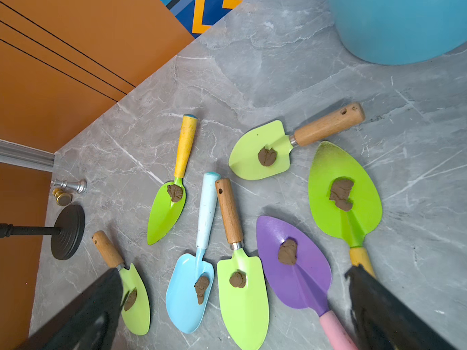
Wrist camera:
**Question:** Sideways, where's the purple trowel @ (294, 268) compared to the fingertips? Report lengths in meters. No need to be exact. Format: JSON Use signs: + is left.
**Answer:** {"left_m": -0.07}

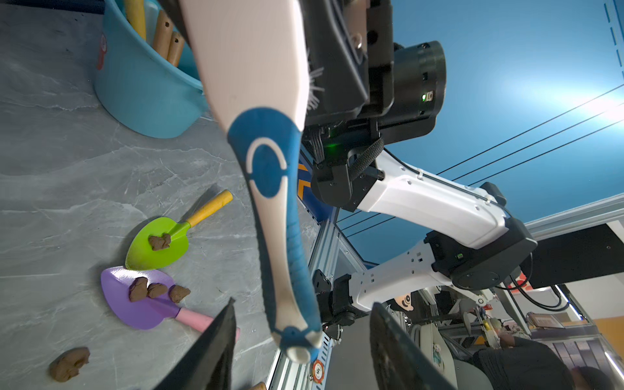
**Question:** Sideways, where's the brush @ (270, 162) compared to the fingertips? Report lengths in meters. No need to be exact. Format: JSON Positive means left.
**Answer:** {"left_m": 0.01}

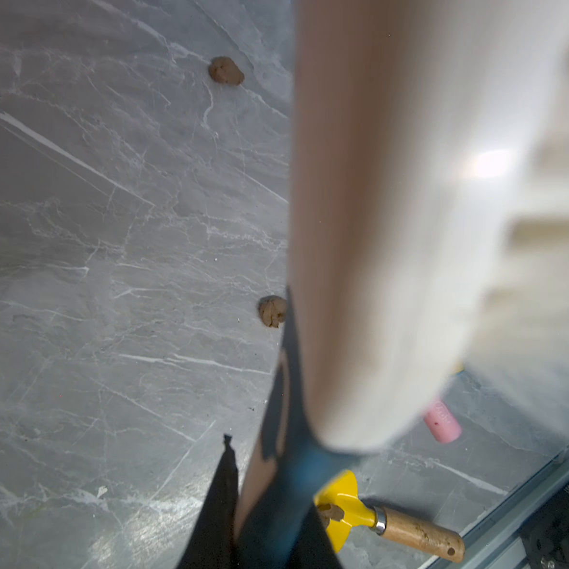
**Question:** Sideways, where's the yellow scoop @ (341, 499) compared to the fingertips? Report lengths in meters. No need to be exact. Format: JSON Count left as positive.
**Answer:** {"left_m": -0.07}

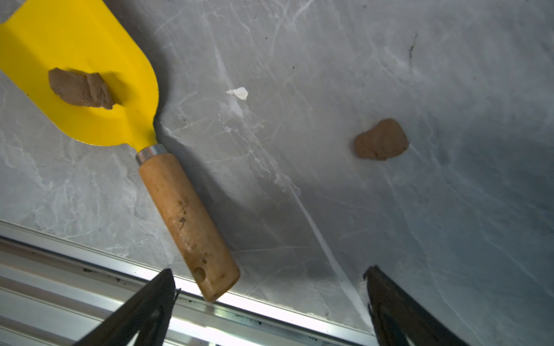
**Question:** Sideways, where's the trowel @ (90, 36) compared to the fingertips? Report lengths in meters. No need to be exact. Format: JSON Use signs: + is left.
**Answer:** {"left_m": 0.11}

